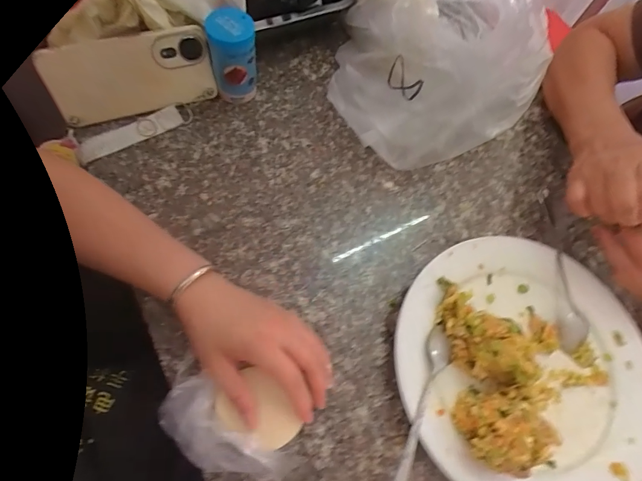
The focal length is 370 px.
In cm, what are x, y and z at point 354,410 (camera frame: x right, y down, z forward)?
(3.0, 15.4, 33.5)

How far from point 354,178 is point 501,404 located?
10.44 inches

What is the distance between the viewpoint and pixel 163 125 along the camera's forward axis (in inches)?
16.63

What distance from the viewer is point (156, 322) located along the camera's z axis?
0.343m

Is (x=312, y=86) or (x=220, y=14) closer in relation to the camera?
(x=220, y=14)

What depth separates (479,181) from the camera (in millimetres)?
452

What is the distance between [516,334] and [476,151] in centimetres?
24.2

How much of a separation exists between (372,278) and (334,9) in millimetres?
348

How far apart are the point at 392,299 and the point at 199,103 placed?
1.041 ft

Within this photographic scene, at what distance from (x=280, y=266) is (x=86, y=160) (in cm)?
24.6

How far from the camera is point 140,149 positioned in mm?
413

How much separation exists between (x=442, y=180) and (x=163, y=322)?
0.341 meters

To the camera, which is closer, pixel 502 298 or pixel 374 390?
pixel 374 390

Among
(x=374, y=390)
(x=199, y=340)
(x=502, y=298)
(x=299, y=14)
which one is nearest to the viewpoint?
(x=199, y=340)

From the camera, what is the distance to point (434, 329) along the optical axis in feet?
1.176

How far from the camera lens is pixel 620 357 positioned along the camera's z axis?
36.4cm

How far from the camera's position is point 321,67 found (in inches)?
19.29

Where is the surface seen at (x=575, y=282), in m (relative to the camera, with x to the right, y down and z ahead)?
(0.266, 0.044, 0.389)

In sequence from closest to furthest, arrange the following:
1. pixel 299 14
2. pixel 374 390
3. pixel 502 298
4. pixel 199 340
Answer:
pixel 199 340 → pixel 374 390 → pixel 502 298 → pixel 299 14

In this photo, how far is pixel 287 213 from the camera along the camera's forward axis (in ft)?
1.328

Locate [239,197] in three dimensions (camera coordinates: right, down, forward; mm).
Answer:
(-89, -47, 405)

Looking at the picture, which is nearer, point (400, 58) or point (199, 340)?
point (199, 340)

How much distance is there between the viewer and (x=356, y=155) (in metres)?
0.441
